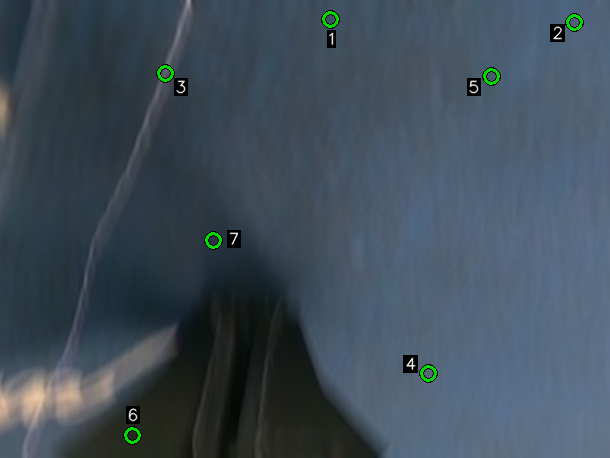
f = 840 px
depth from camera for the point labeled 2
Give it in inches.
It's about 4.8 inches away.
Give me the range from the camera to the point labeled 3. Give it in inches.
Around 4.1 inches.
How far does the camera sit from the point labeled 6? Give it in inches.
3.4 inches or so.
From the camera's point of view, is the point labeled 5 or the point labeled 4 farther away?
It's the point labeled 4.
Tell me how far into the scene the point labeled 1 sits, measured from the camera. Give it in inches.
Around 4.3 inches.
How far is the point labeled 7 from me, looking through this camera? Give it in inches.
The camera is 5.0 inches from the point labeled 7.
